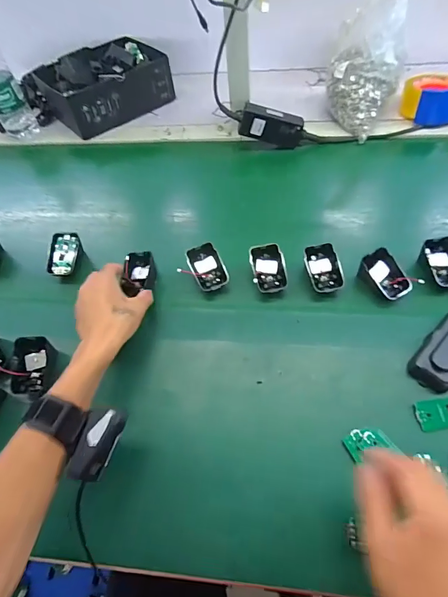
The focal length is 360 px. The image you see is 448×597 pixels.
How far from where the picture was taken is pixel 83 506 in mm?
337

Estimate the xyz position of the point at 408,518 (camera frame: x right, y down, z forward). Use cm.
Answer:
(14.1, 16.8, 27.6)

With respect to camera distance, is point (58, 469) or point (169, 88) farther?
point (169, 88)

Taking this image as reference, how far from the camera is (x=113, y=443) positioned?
0.35 meters

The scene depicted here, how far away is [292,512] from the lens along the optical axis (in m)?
0.38

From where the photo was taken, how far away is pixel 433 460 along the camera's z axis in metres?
0.38

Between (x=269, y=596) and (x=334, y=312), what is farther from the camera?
(x=269, y=596)

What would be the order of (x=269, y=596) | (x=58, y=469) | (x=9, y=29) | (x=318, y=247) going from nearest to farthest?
(x=58, y=469) → (x=318, y=247) → (x=269, y=596) → (x=9, y=29)

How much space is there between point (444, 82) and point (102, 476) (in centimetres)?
88.7

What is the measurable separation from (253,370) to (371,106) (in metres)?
0.55

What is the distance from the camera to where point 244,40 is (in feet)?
1.98

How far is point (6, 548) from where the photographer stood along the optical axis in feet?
0.94

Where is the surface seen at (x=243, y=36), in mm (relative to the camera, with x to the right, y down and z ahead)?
(32, -432, 597)

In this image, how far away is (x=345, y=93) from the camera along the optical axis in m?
0.67

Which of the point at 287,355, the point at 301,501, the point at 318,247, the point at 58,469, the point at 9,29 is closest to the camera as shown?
the point at 58,469

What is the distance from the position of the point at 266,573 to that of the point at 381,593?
12.4 cm

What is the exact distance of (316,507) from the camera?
374 mm

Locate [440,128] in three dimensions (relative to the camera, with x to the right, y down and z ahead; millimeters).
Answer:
(427, -335, 713)

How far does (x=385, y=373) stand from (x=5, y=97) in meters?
0.84

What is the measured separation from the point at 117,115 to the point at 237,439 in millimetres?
696

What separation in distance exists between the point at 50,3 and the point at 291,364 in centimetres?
163.7

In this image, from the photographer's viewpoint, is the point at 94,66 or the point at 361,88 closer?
the point at 361,88

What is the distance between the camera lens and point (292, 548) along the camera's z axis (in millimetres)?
361
